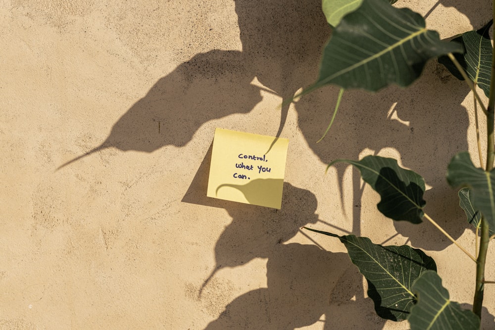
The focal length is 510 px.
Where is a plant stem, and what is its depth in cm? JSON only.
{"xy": [480, 269], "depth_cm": 46.9}
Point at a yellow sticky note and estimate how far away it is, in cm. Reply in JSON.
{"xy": [248, 167], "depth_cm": 54.2}
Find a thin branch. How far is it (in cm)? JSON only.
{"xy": [477, 131], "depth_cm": 49.0}
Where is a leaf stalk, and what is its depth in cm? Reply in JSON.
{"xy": [468, 81], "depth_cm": 41.9}
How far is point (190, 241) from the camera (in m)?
0.544
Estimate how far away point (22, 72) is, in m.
0.528
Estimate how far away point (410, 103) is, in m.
0.567
